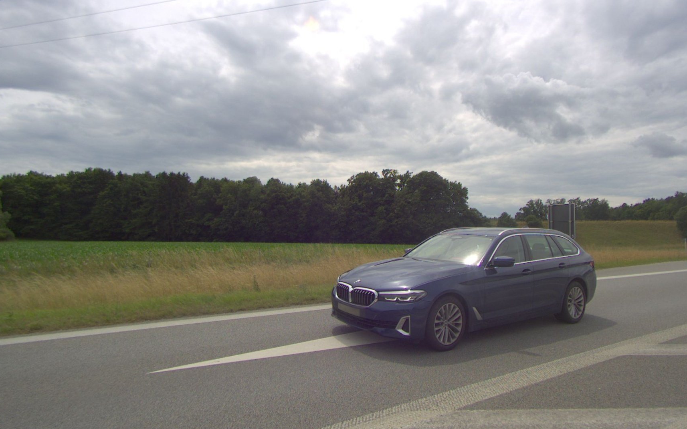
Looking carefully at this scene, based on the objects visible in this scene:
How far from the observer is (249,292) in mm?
8032

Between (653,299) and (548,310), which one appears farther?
(653,299)

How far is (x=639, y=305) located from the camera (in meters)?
7.58

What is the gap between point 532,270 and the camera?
5.89 metres

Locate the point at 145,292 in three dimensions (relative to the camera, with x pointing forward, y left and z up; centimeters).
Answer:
(935, 477, -180)

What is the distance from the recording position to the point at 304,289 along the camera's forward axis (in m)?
8.79

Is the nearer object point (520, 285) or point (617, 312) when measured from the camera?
point (520, 285)

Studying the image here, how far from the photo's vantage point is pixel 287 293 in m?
8.08

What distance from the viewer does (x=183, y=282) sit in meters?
9.93

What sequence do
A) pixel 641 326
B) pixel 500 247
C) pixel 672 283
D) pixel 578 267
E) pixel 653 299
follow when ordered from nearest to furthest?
pixel 641 326, pixel 578 267, pixel 500 247, pixel 653 299, pixel 672 283

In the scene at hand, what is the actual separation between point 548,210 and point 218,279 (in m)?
16.1

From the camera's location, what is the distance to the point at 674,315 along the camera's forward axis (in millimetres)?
6892

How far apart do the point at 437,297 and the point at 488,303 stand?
0.65 m

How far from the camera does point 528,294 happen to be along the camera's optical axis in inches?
233

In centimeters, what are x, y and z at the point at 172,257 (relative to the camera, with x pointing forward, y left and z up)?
(1959, 861, -209)

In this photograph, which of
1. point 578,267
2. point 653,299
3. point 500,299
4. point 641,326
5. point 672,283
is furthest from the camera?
point 672,283

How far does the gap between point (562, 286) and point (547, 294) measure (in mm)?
478

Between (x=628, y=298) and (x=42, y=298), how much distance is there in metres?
11.9

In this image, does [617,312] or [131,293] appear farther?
[131,293]

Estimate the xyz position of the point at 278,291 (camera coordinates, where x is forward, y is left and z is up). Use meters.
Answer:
(8.31, 1.39, -1.58)

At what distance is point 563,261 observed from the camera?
6534mm

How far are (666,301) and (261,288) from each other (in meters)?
8.54

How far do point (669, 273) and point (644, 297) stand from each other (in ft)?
21.1
